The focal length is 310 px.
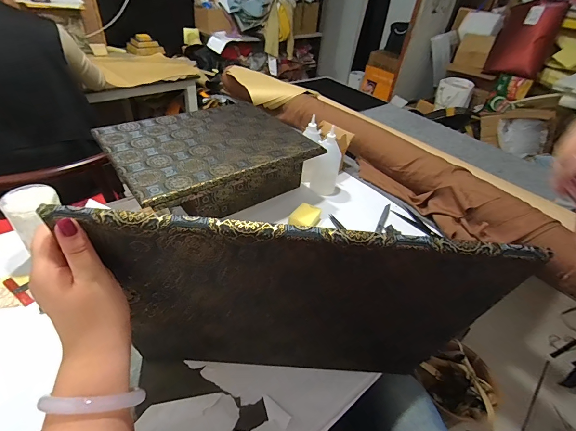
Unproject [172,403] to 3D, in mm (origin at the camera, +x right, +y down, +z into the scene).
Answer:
(-172, 280, 465)

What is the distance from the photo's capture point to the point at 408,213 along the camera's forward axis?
874mm

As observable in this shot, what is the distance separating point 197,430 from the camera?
0.443m

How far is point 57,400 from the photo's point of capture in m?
0.263

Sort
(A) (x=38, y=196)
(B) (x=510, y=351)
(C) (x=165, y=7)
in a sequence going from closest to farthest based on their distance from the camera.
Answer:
(A) (x=38, y=196)
(B) (x=510, y=351)
(C) (x=165, y=7)

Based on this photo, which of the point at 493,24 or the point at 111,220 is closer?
the point at 111,220

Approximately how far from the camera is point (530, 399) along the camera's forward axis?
120.0 cm

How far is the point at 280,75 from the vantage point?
245.2cm

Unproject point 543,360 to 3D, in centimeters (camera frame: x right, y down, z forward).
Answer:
(109.0, 61.8, 133.3)

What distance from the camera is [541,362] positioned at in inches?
52.71

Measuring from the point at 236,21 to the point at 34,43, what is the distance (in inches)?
54.56

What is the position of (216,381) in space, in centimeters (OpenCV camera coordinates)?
(-11.4, 26.4, 49.7)

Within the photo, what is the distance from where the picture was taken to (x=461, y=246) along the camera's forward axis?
276 mm

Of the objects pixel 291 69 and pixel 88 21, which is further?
pixel 291 69

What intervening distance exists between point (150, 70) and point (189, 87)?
0.207 metres

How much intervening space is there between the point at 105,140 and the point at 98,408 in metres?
0.601

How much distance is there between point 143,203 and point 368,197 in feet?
2.027

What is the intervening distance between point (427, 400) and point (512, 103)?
206.2 cm

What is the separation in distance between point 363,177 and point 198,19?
1.798 metres

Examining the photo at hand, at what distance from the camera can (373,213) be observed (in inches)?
34.23

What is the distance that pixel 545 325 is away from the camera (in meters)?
1.338

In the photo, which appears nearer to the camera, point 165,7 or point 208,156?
point 208,156

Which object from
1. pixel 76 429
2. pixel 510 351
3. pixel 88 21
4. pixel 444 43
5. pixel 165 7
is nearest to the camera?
pixel 76 429
